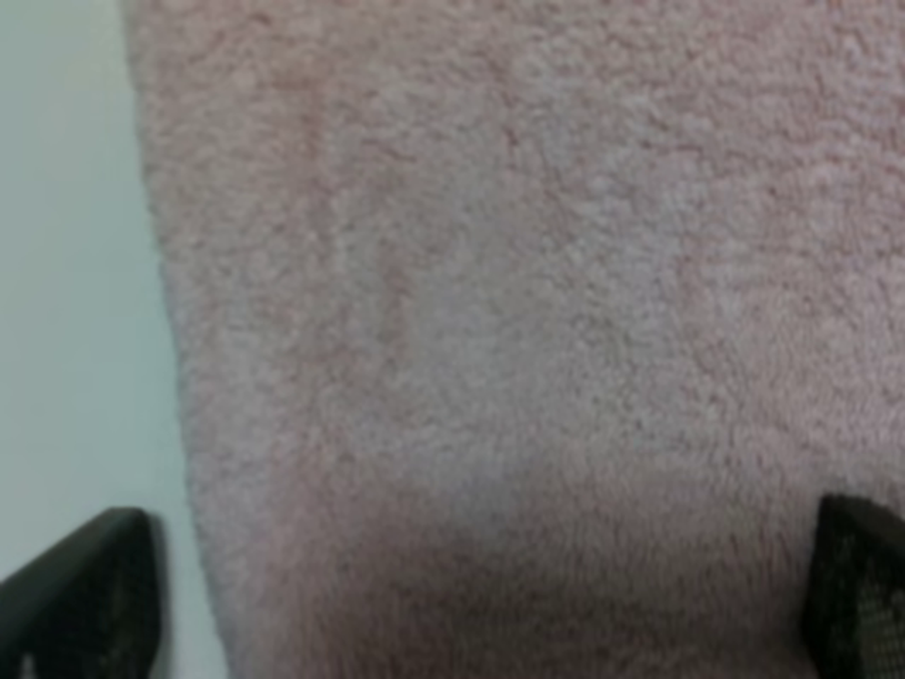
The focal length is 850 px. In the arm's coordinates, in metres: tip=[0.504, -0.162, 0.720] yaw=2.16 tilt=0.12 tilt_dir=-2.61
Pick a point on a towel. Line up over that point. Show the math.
Towel: at (535, 276)
Where the gripper would land: (483, 563)
Error right in the picture ~ 0.006 m
Error up in the picture ~ 0.042 m
Picture right, in the arm's axes = (cos(yaw), sin(yaw)) = (cos(2.16), sin(2.16)) = (-0.556, 0.831)
Picture up, in the arm's axes = (-sin(yaw), cos(yaw)) = (-0.831, -0.556)
Move = error right * picture right + error up * picture up = 0.006 * (-0.556, 0.831) + 0.042 * (-0.831, -0.556) = (-0.038, -0.018) m
Goal = tip + move = (0.504, -0.162) + (-0.038, -0.018) = (0.466, -0.180) m
Distance to move = sqrt((-0.038)**2 + (-0.018)**2) = 0.042 m
Lined up already (within 0.02 m)? 0.042 >= 0.02, so no
